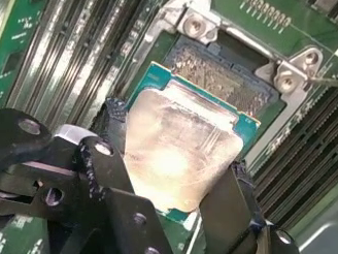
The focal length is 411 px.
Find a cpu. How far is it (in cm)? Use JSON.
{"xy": [172, 144], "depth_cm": 14.3}
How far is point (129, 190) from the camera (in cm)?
10.0
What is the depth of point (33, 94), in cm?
17.9
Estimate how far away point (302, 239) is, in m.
0.22
